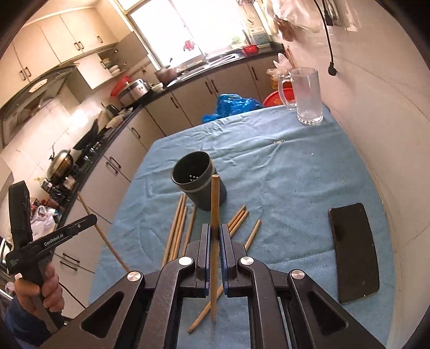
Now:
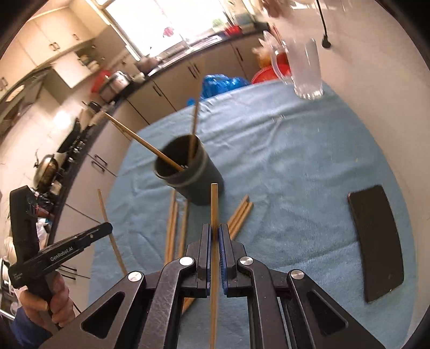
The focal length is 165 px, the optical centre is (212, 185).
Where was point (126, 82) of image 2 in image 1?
[145, 90]
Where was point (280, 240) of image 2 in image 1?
[267, 242]
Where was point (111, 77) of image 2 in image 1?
[131, 84]
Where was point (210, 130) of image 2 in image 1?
[220, 148]
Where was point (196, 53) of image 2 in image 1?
[214, 69]
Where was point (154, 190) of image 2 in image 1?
[167, 195]
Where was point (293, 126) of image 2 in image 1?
[290, 149]
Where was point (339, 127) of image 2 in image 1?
[331, 151]
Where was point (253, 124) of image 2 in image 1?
[257, 145]
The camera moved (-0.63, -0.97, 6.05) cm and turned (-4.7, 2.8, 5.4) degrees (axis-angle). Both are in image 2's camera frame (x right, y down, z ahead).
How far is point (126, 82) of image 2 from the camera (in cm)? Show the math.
In image 1: (145, 90)
Lens distortion: too large to triangulate
Estimated depth ≈ 124.6 cm
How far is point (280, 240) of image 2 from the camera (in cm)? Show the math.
In image 1: (267, 242)
Lens distortion: too large to triangulate
Estimated depth ≈ 20.4 cm
